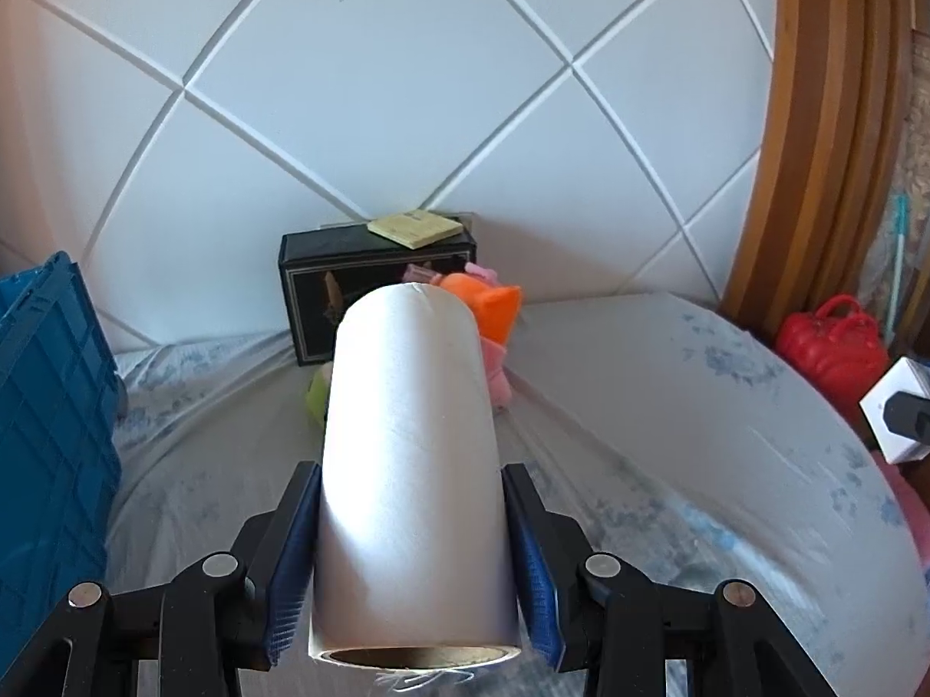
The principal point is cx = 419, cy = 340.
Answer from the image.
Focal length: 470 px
- Hey, could you tell me where the white roll sits relative to the gripper camera? Give me x, y, z in inches, with the axes defined as x right, y down, z forward.
= (0.0, 1.8, 3.3)
